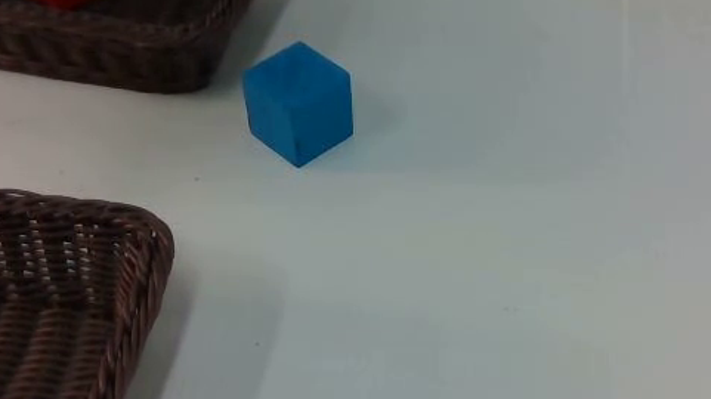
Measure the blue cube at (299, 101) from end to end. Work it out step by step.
True size ≈ 6.6 cm
Edge pixels: (272, 57), (328, 149)
Apparent size = √((328 − 272)² + (149 − 57)²) = 108 px
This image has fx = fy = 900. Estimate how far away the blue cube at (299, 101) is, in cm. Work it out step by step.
Depth = focal length × true size / apparent size = 900 × 6.6 / 108 = 55.0 cm
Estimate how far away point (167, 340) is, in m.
0.48
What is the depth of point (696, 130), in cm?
58.9
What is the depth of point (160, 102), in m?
0.62
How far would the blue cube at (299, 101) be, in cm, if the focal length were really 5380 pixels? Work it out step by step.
Depth = focal length × true size / apparent size = 5380 × 6.6 / 108 = 328.8 cm
